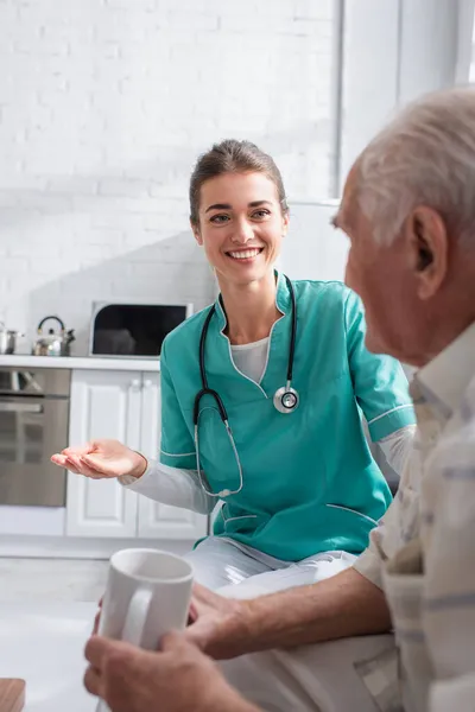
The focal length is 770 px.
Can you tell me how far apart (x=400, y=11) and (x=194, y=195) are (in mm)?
3159

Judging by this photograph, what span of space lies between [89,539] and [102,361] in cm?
82

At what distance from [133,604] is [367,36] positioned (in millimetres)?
4160

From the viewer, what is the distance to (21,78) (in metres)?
4.23

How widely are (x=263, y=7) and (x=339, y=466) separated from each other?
348 centimetres

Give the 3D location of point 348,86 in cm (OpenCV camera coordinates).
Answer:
(61, -149, 425)

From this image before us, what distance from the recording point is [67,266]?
4.20m

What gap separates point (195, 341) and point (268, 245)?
0.26 meters

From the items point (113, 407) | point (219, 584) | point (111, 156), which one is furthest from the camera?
point (111, 156)

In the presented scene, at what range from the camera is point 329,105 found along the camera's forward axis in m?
4.29

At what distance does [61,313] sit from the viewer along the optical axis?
4180 millimetres

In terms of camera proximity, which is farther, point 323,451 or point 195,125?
point 195,125

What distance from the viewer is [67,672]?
1.97m

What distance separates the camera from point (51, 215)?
166 inches

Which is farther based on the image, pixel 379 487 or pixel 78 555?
pixel 78 555

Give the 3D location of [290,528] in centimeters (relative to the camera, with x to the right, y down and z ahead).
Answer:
(10, 34, 150)

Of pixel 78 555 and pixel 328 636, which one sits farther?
pixel 78 555

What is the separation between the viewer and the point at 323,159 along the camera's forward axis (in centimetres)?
427

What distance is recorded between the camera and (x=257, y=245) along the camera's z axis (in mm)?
1632

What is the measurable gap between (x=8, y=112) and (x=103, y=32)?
68 centimetres

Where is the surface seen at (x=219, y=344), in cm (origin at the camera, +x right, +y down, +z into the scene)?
(-4, -2, 162)

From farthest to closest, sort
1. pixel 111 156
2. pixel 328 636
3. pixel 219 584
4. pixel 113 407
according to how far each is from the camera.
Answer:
pixel 111 156
pixel 113 407
pixel 219 584
pixel 328 636

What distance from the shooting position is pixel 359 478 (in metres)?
1.52
